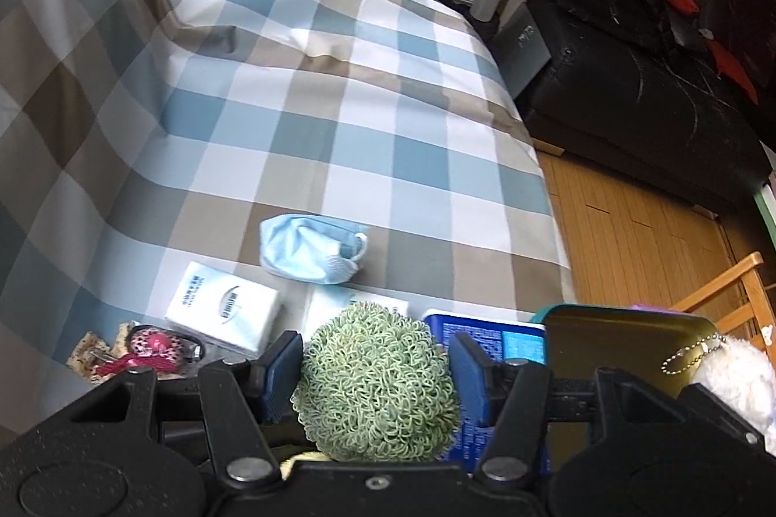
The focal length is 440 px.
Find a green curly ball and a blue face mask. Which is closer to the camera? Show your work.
Green curly ball: pixel (378, 384), depth ≈ 12.4 cm
Blue face mask: pixel (312, 247), depth ≈ 29.7 cm
Comparison: 12.4 < 29.7
Closer to the camera: green curly ball
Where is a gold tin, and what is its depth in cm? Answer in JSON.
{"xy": [625, 343], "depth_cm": 39.6}
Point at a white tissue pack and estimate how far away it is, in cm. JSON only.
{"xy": [224, 306], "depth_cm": 29.4}
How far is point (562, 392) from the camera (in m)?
0.089
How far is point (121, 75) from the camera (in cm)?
34.0
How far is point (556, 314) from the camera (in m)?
0.372
